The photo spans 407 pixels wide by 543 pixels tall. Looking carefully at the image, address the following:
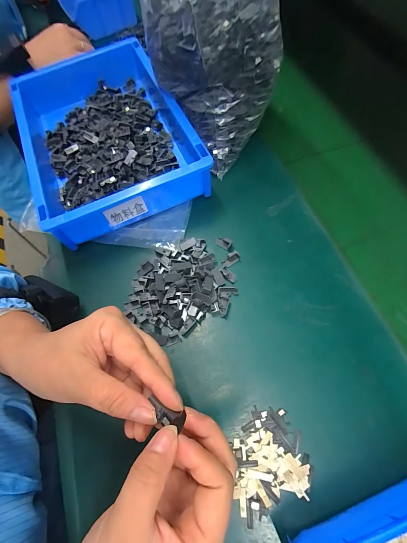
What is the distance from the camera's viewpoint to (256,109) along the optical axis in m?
0.371

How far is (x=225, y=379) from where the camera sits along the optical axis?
27.3 centimetres

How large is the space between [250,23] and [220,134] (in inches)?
4.27

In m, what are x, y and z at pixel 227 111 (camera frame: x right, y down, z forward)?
(0.029, -0.201, 0.359)

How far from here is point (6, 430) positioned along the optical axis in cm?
20.5

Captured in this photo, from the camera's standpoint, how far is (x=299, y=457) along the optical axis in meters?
0.238

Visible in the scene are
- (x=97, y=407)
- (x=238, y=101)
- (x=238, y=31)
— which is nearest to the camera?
(x=97, y=407)

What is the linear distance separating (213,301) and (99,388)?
0.538 feet

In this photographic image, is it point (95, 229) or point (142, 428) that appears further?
point (95, 229)

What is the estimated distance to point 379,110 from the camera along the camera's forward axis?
2.308ft

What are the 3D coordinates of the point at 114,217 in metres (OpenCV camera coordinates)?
(-0.111, -0.065, 0.338)

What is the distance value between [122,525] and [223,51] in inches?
15.95

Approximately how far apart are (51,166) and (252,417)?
0.426 m

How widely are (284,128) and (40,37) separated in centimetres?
44.4

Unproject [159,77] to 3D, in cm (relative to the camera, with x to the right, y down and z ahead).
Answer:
(-5.8, -24.4, 36.1)

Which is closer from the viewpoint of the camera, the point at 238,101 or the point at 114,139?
the point at 238,101

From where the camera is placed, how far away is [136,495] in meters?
0.128

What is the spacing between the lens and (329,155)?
0.405m

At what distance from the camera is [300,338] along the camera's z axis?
28.6 cm

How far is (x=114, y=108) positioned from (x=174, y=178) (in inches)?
9.21

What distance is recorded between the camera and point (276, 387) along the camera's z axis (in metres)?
0.267

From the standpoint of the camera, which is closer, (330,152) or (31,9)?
(330,152)

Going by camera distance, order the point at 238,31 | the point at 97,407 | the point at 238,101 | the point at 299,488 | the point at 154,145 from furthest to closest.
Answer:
the point at 154,145 > the point at 238,101 > the point at 238,31 > the point at 299,488 > the point at 97,407
